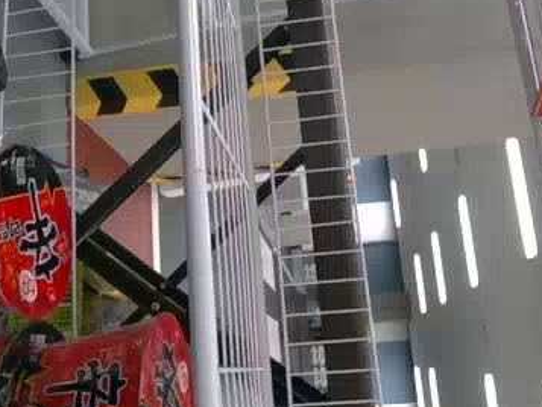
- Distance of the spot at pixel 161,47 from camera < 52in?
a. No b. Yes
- a. No
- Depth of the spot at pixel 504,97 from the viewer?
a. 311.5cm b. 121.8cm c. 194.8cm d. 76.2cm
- c. 194.8cm
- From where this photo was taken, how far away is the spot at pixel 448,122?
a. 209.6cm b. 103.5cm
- a. 209.6cm
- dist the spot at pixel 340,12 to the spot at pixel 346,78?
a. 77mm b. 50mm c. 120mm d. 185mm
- d. 185mm
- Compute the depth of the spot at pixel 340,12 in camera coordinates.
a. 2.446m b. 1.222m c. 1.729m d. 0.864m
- c. 1.729m
